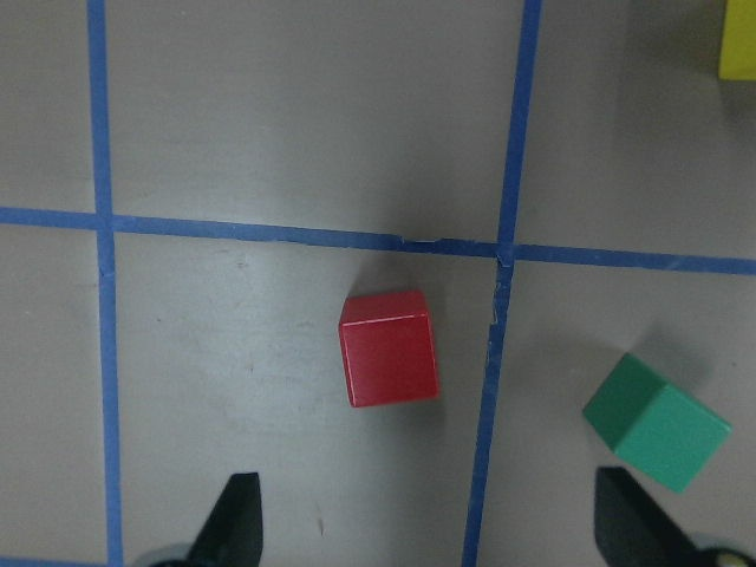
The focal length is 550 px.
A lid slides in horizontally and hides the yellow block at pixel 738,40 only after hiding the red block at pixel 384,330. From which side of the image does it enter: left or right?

left

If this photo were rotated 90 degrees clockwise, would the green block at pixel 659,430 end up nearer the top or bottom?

bottom

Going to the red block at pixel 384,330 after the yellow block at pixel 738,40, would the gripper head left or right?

left

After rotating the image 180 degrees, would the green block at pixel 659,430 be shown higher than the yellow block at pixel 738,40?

yes

